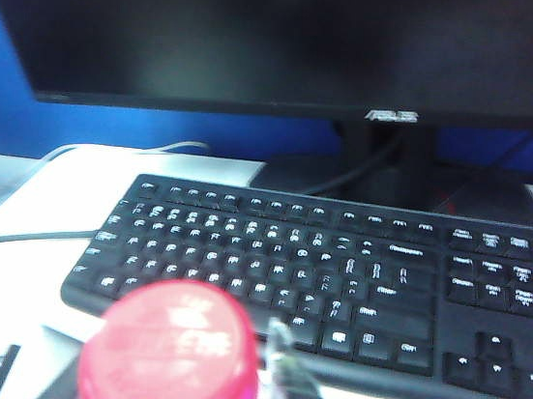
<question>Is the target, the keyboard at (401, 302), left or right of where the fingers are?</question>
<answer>To line up with the keyboard at (401, 302), the gripper must shift right.</answer>
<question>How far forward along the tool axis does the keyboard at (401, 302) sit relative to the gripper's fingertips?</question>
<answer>In the gripper's forward direction, the gap from the tips to the keyboard at (401, 302) measures 15.4 centimetres.</answer>
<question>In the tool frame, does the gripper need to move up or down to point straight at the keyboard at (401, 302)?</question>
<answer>To aim directly at the keyboard at (401, 302), the end effector must shift, in its own frame, down.</answer>
